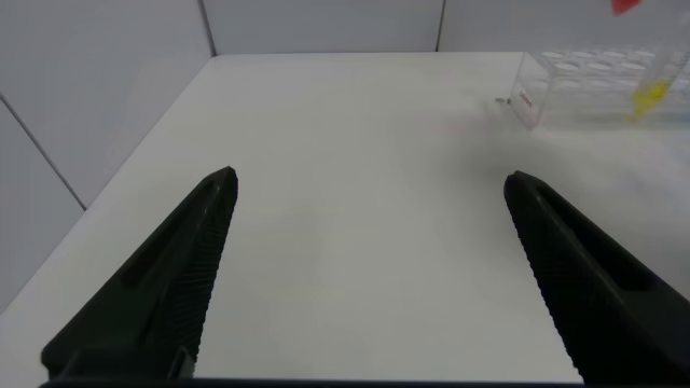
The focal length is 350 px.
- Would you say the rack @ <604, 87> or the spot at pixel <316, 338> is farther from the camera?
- The rack @ <604, 87>
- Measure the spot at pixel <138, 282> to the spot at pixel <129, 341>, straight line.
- 15 mm
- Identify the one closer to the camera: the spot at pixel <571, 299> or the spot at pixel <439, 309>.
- The spot at pixel <571, 299>
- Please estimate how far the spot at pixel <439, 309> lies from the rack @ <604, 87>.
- 344 mm
